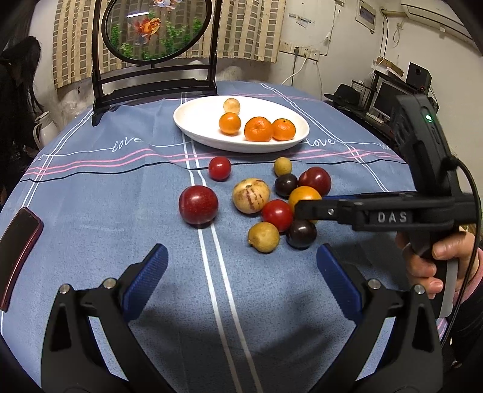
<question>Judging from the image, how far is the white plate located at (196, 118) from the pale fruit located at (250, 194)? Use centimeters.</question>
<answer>24.7</answer>
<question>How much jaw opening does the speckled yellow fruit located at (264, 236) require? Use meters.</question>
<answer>0.028</answer>
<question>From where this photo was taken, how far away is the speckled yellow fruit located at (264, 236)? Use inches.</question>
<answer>6.1</answer>
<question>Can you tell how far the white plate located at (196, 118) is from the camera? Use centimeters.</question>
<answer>34.7</answer>
